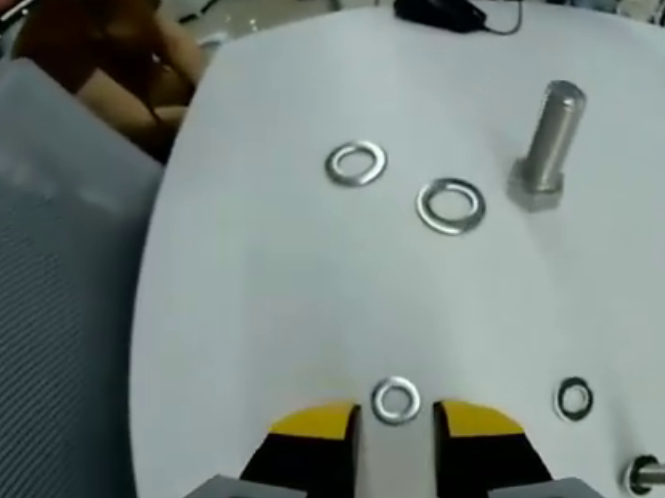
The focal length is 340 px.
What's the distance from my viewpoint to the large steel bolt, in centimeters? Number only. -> 13.9
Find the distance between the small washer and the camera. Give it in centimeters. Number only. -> 12.6
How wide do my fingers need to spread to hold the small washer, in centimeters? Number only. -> 1.9
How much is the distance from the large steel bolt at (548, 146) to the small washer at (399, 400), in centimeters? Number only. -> 12.9
